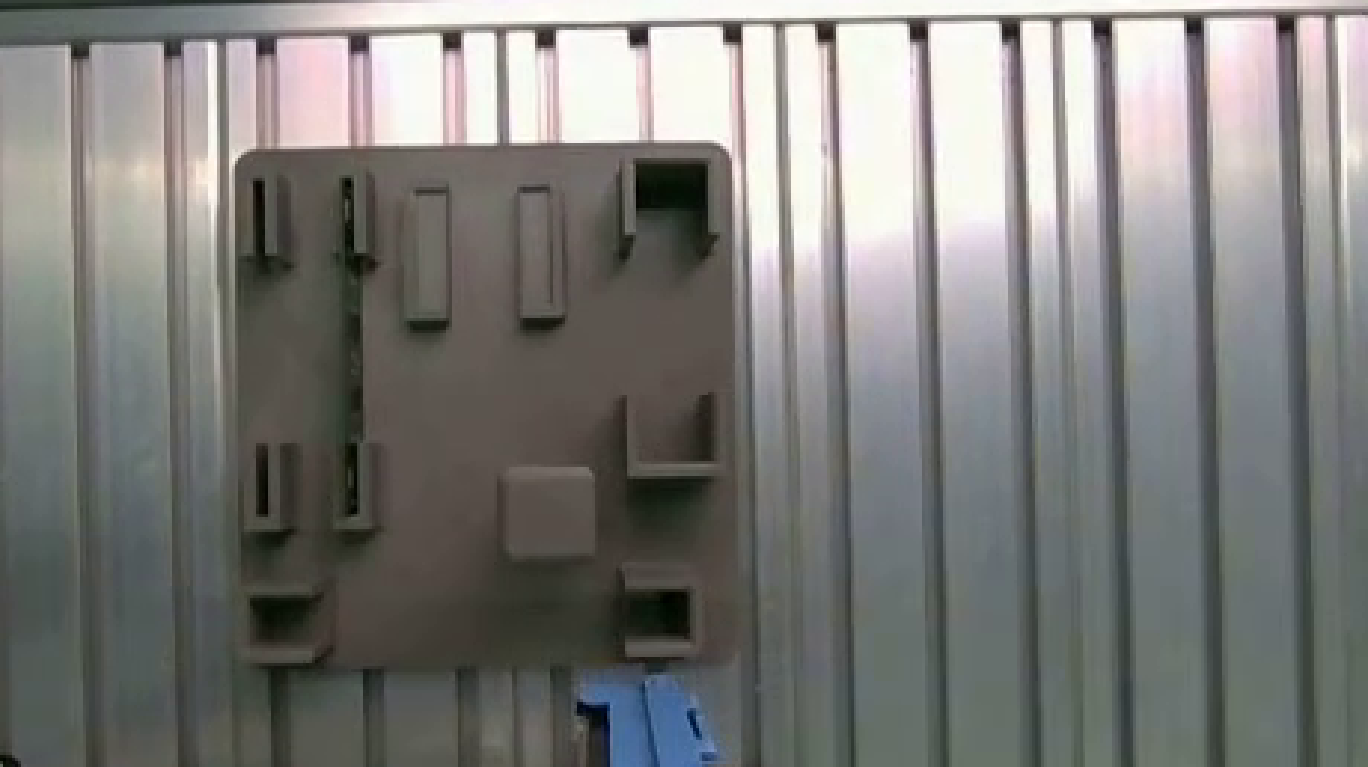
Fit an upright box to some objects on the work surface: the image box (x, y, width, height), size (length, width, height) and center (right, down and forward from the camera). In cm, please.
gray plastic fixture plate: [235, 143, 503, 526], [21.3, 20.4, 14.7], [-7.5, 0.5, 42.0] cm

